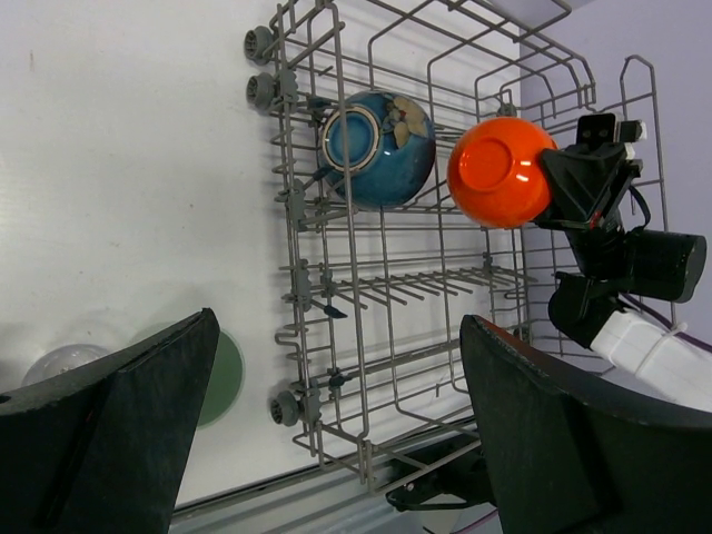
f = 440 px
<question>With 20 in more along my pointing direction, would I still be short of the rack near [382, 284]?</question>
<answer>No.</answer>
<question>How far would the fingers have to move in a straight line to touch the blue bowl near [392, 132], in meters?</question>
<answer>0.284 m.</answer>
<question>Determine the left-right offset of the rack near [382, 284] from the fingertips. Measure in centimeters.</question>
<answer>Right by 3.8 cm.</answer>
